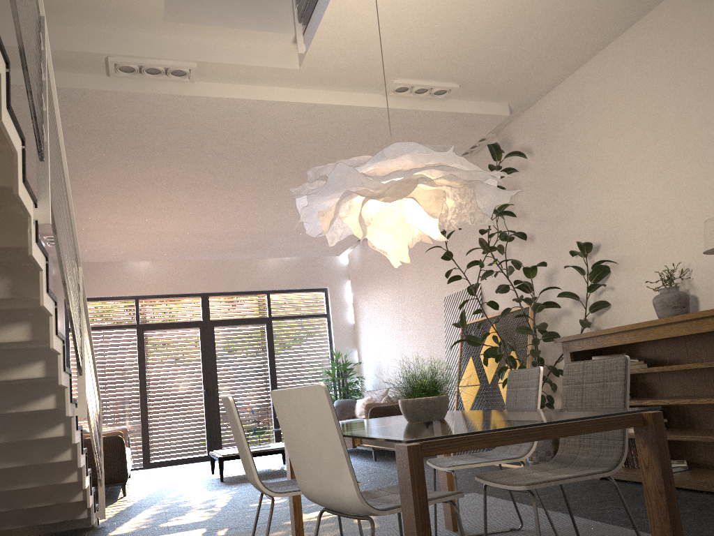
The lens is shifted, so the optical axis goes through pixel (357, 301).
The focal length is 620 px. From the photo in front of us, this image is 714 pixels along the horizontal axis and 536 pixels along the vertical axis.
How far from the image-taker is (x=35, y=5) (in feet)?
8.86

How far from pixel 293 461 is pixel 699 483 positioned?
3026 millimetres

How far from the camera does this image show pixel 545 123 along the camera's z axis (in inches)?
238

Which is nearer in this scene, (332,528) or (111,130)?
(332,528)

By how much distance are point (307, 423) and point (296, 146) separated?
181 inches

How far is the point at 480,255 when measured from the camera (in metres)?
7.29

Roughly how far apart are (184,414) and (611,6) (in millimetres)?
8746

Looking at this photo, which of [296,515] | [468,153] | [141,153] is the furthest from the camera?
[468,153]

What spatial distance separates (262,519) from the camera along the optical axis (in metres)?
4.71

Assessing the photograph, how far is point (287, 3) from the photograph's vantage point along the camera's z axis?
16.3ft

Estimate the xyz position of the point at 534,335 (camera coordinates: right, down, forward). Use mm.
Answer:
(1571, 295, 5466)

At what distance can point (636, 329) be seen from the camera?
4.50 m

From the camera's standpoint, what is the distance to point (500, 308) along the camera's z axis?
694 centimetres

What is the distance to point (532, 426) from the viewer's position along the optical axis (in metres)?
2.02

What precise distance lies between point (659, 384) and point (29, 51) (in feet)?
15.2

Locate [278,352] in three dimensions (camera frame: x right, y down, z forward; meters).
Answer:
(-1.44, 0.92, 11.32)

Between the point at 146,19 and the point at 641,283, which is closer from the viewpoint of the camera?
the point at 146,19

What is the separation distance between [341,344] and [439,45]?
7.25m

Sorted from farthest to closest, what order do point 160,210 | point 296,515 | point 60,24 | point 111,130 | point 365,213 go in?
point 160,210 > point 111,130 > point 60,24 > point 296,515 > point 365,213

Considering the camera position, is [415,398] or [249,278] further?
[249,278]

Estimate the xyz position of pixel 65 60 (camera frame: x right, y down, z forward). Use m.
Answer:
(-2.18, -1.81, 4.63)

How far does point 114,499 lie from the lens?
678 cm

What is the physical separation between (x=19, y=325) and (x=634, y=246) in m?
4.44
